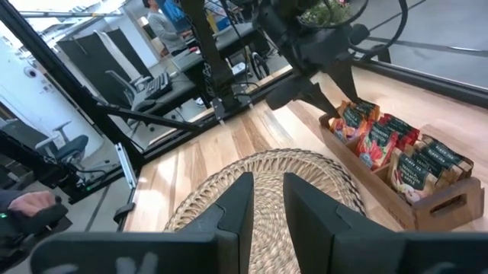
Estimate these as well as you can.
The wooden tray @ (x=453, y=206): lateral and vertical shift needed to align the TCP?
1: left 21 centimetres, then up 10 centimetres
2: right 21 centimetres, then up 10 centimetres
3: right 21 centimetres, then down 10 centimetres
4: left 21 centimetres, then down 10 centimetres
3
What is the projected distance from the fingertips to the wooden tray along the approach direction?
1: 24 centimetres
2: 12 centimetres
2
